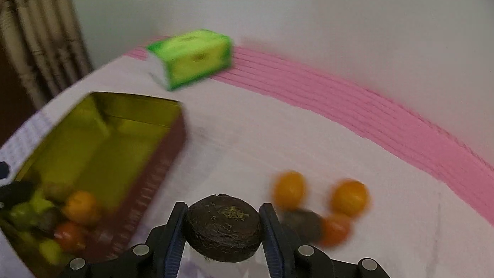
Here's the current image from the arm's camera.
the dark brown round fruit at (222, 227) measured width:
3.9 centimetres
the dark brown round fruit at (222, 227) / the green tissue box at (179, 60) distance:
28.7 centimetres
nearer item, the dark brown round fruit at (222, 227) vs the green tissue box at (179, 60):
The dark brown round fruit
